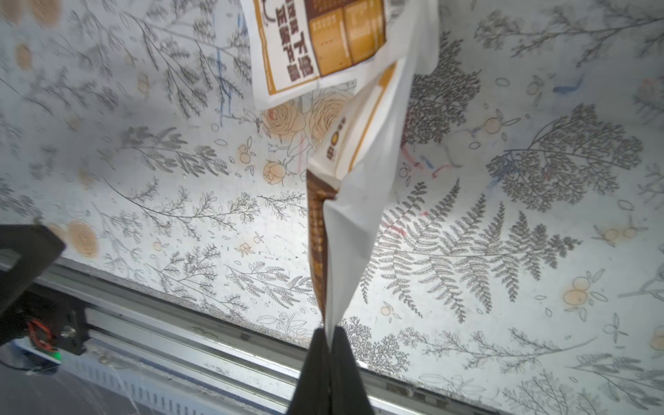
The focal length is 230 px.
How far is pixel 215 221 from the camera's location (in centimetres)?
20.5

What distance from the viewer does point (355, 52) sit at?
0.424ft

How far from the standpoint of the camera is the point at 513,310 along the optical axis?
0.17 m

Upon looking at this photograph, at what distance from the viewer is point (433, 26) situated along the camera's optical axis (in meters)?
0.12

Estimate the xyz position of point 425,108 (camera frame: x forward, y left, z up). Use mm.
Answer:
(148, -62, 59)

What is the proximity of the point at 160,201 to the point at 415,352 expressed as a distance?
0.26 metres

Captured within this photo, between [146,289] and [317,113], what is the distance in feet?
0.81

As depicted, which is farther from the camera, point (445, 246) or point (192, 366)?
point (192, 366)

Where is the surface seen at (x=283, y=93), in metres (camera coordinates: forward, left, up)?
(0.152, 0.029, 0.069)

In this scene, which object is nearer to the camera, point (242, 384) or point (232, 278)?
point (232, 278)

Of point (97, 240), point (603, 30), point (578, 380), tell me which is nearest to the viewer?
point (603, 30)

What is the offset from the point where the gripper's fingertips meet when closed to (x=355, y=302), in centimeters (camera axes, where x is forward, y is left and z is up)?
(9.8, -2.2, -2.3)

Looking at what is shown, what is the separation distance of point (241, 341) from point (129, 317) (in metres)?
0.14

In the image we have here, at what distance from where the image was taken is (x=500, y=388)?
183 mm

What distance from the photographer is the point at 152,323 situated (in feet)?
0.83

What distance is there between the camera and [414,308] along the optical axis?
183 millimetres

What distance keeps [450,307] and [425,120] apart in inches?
5.11

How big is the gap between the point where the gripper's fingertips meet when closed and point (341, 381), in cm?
3.0

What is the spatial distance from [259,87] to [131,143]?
0.450 ft

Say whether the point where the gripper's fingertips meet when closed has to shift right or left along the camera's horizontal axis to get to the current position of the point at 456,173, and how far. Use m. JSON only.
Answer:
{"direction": "right", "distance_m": 0.084}

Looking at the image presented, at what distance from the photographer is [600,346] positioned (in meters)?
0.16

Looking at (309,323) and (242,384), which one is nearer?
(309,323)

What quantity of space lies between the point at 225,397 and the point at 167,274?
0.14m

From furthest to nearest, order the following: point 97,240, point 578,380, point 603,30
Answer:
point 97,240 > point 578,380 > point 603,30

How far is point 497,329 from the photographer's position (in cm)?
17.3

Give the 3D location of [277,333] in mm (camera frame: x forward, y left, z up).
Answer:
(221, 49, -112)

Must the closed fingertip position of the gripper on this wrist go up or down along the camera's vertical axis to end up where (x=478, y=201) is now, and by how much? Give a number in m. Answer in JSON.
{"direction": "up", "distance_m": 0.055}
